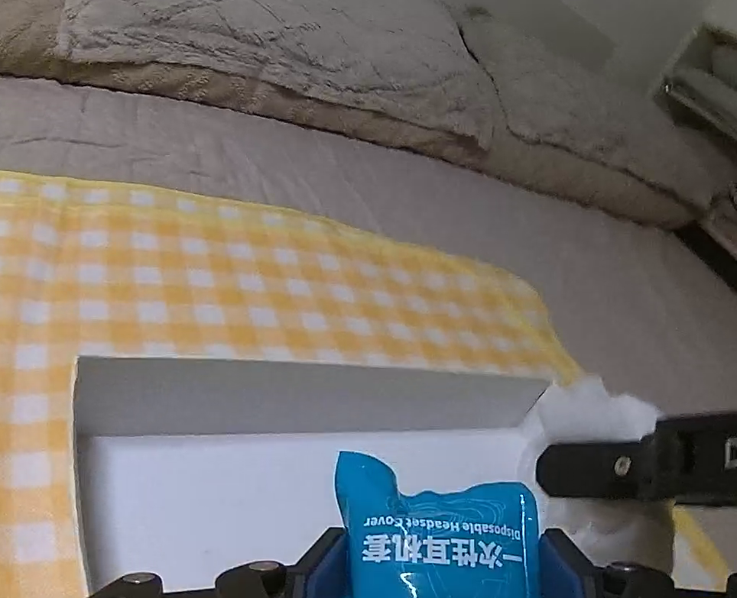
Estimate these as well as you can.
**distance camera the spot at column 693, row 392
Report lengths in inches. No need to be exact. Number only.**
25

**What distance separates the spot at column 215, row 232 from the camera? Report lengths in inches. No need to be exact. Number only.**
18

**In terms of depth, which comes first from the camera: the spot at column 557, row 231 or the spot at column 422, row 353?**
spot at column 422, row 353

**How far apart are the spot at column 545, row 2 and the spot at column 534, row 371 in real space, point to point? Report lengths in inches. No need to be exact. Number only.**
43

**How far back from the lens is the spot at column 534, row 371? Report lengths in inches. No need to be exact. Number only.**
20

**Determine the distance from the spot at column 382, row 533 to the spot at column 215, row 232. Report lengths in inches. No need to be exact. Number only.**
14

**What distance separates the spot at column 545, row 2 from the camera? Report lengths in inches. No need to be exact. Number only.**
48

